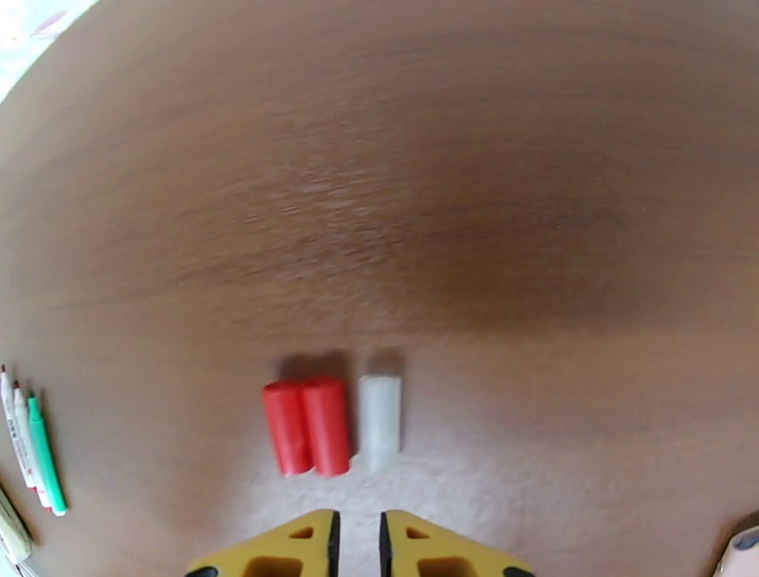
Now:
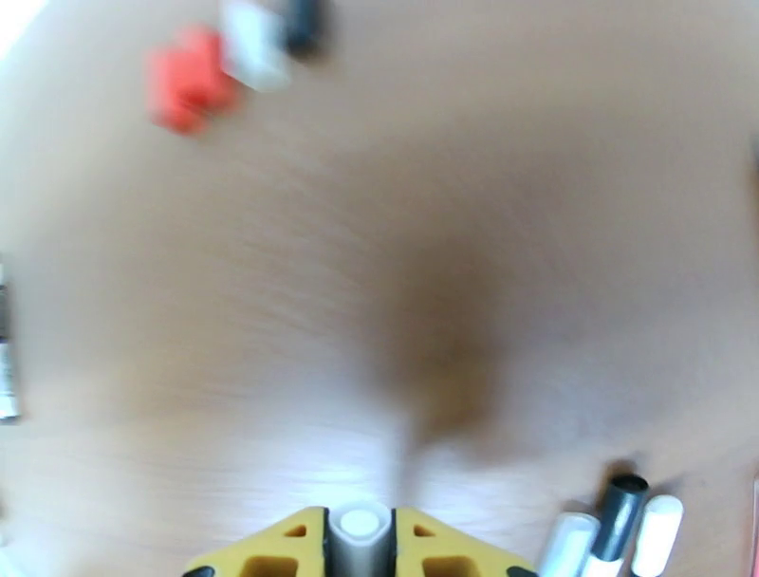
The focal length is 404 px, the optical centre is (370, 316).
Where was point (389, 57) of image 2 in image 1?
[492, 472]
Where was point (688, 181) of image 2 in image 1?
[655, 557]
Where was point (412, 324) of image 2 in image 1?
out of view
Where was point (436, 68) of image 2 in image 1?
[524, 491]
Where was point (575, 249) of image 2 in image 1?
out of view
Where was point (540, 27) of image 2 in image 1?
[624, 456]
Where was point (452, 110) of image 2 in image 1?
[520, 523]
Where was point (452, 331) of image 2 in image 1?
out of view
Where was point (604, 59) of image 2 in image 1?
[655, 483]
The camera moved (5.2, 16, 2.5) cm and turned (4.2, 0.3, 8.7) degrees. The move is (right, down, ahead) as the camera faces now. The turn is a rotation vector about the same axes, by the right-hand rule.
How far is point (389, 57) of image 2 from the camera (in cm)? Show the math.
Same point in image 1: (492, 472)
Lens distortion: too large to triangulate
Depth by eye ≈ 12.1 cm
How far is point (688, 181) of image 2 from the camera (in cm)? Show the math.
Same point in image 1: (655, 557)
Lens distortion: too large to triangulate
Depth by eye ≈ 10.0 cm
